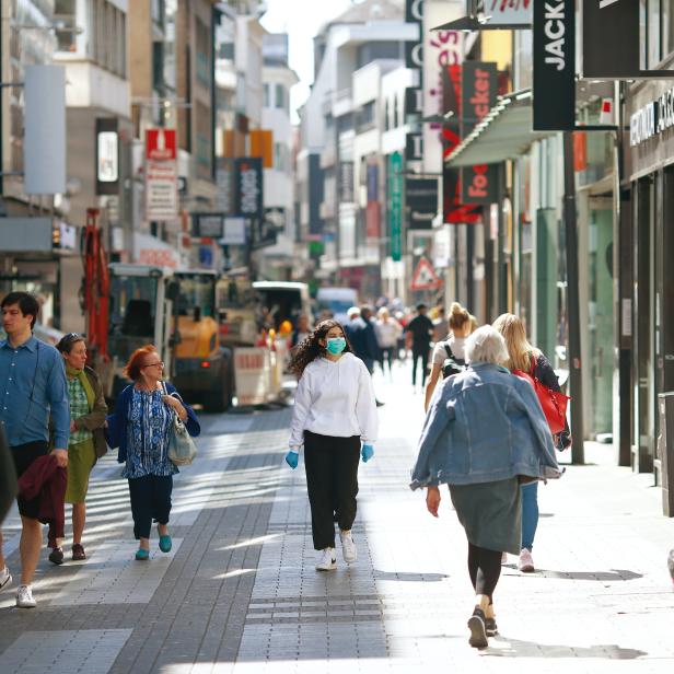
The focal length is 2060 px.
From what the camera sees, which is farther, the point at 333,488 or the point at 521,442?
the point at 333,488

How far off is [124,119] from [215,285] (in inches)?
874

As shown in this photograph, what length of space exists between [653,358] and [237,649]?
1003 cm

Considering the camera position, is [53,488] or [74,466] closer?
[53,488]

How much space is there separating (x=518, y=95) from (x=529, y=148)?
10.2 m

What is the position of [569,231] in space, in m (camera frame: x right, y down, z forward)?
(2.35, -1.07, 20.86)

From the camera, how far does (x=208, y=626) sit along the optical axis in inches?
414

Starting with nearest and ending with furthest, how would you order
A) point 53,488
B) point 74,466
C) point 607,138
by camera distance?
point 53,488 < point 74,466 < point 607,138

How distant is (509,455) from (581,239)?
1533 cm

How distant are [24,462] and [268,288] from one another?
49172mm

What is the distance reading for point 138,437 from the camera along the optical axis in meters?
13.5

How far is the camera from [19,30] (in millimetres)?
39688

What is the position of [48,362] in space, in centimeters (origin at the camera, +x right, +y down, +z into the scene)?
(-160, 14, 1147)

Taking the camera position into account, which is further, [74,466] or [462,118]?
[462,118]

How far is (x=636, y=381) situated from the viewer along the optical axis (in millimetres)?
19578

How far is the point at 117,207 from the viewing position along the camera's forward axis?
55.2 meters

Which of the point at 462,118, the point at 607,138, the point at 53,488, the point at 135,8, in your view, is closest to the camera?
the point at 53,488

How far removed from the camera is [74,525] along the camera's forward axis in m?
13.9

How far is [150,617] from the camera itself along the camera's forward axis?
35.8 ft

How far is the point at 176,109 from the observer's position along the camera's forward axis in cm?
7450

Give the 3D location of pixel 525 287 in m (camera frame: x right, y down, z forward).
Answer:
(2.98, -0.79, 32.59)

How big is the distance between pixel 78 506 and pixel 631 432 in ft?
25.1

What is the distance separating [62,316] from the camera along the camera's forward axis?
4772cm
